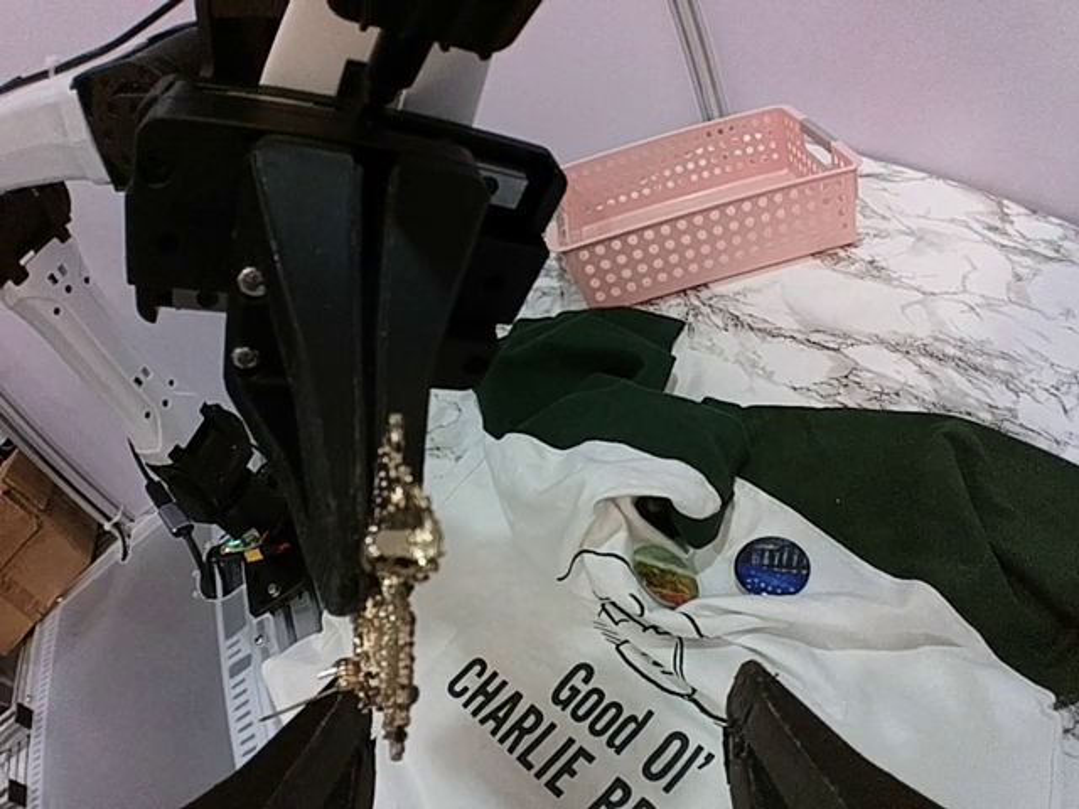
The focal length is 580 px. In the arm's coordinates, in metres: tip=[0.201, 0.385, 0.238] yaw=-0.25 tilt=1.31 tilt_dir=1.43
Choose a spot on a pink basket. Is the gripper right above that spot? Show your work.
Pink basket: at (713, 214)
Where the gripper would land: (548, 698)
Offset right in the picture ≈ 0.109 m
Offset up in the picture ≈ 0.411 m
Picture right, in the arm's axes = (cos(yaw), sin(yaw)) = (cos(-0.25), sin(-0.25)) = (0.969, -0.247)
Picture up, in the arm's axes = (-sin(yaw), cos(yaw)) = (0.247, 0.969)
Move = offset right × picture right + offset up × picture up = 0.109 × (0.969, -0.247) + 0.411 × (0.247, 0.969) = (0.207, 0.371) m
New position = tip + move = (0.201, 0.385) + (0.207, 0.371) = (0.408, 0.756) m
Length of the move = √(0.207² + 0.371²) = 0.425 m
Lined up (within 0.02 m)? 0.425 ≥ 0.02, so no
